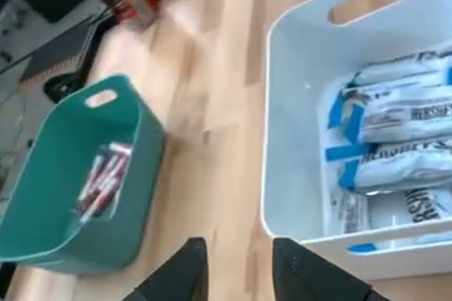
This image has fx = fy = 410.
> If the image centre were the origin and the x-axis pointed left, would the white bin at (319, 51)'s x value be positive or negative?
Negative.
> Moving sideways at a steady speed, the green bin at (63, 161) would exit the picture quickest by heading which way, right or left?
Left.
